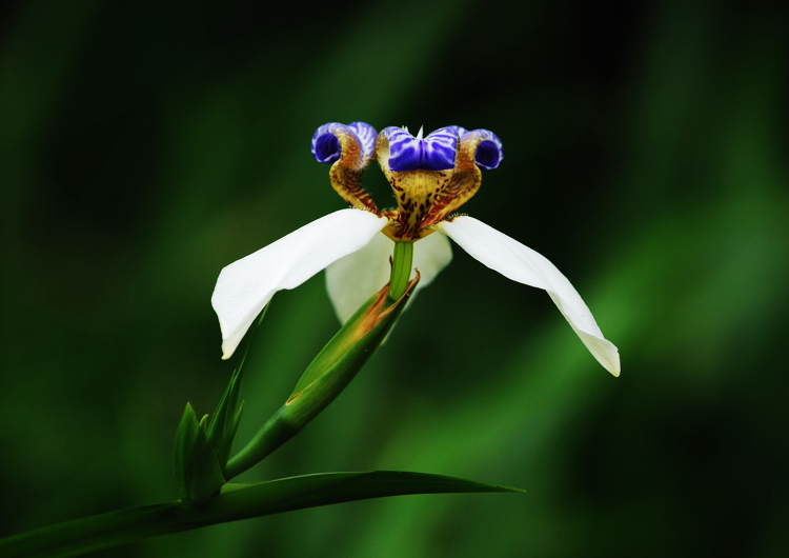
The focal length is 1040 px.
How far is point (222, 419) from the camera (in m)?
0.195
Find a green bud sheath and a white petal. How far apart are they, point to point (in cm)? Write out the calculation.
Green bud sheath: pixel (325, 376), depth ~ 19.9 cm
White petal: pixel (532, 276), depth ~ 19.1 cm
Gap in the image plane ~ 4.3 cm
Depth gap = 19.9 - 19.1 = 0.8 cm
Total distance = sqrt(gap in the image plane**2 + depth gap**2) = sqrt(4.3**2 + 0.8**2) = 4.4 cm
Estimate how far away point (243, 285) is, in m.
0.185
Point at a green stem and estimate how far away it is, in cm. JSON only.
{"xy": [261, 444], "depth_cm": 19.9}
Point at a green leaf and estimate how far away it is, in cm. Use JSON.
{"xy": [334, 490], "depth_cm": 19.3}
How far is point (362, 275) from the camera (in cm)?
24.5
